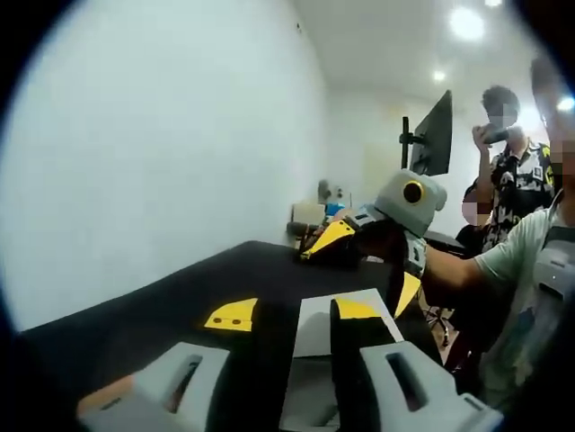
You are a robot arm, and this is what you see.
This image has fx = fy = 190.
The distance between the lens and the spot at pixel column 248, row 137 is 745 mm.
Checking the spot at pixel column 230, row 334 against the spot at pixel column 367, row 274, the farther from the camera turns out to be the spot at pixel column 367, row 274.
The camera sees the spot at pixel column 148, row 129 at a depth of 325 mm.
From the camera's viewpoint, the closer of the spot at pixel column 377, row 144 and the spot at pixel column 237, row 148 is the spot at pixel column 237, row 148.
